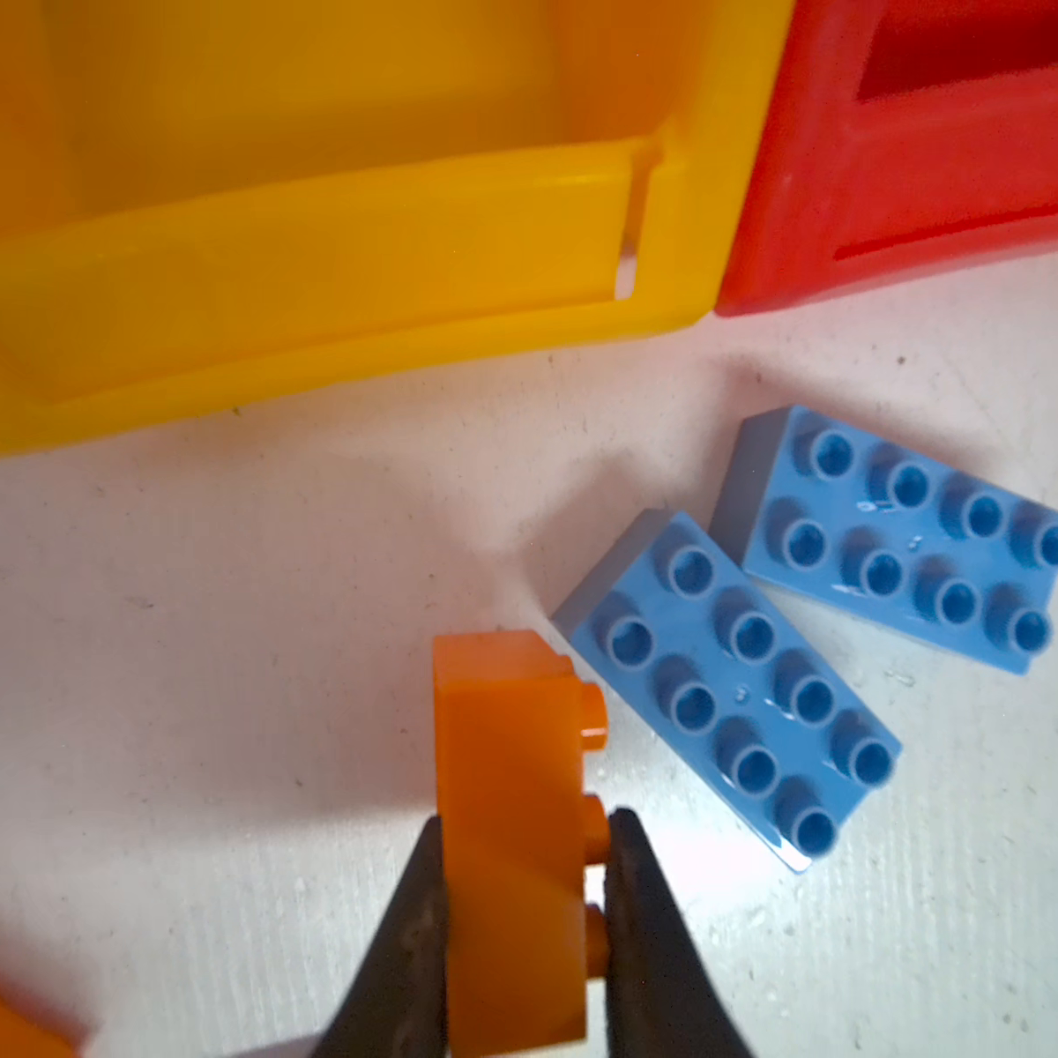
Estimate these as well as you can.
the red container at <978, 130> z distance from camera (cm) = 8.7
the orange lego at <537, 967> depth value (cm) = 8.4
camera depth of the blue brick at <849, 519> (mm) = 113
